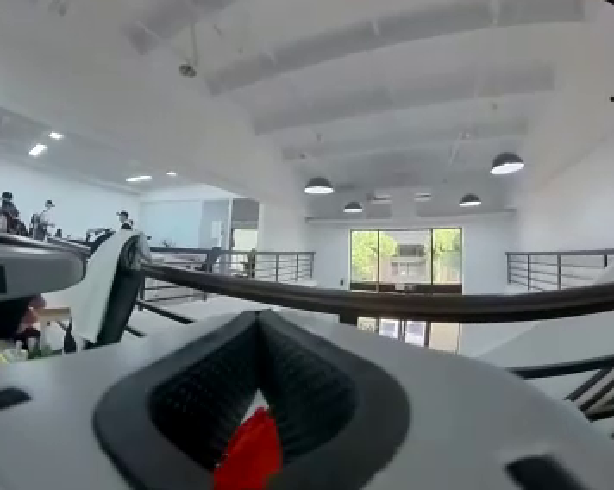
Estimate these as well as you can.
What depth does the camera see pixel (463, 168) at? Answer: 244.1 inches
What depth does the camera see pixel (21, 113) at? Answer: 59.9 inches
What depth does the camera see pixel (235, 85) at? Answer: 143.1 inches
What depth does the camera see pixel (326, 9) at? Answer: 91.3 inches
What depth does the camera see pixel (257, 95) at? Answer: 164.7 inches
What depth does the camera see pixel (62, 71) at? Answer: 68.7 inches
